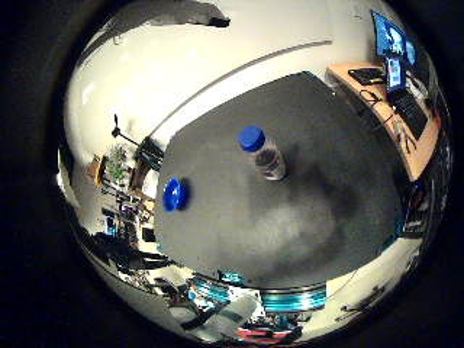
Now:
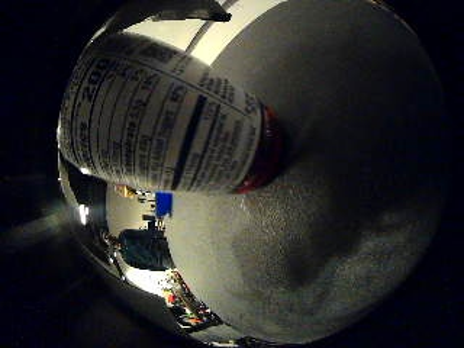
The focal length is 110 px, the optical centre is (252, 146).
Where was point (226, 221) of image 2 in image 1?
[265, 192]
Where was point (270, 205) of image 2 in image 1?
[280, 185]
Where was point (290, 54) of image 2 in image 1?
[289, 144]
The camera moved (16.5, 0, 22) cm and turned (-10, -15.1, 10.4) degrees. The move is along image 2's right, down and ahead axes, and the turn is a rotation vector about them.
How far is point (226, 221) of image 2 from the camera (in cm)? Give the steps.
In image 1: (265, 192)
Lens distortion: too large to triangulate
Depth by eye ~ 8.6 cm
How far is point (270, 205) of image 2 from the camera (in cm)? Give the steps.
In image 1: (280, 185)
Lens distortion: too large to triangulate
Depth by eye ~ 6.6 cm
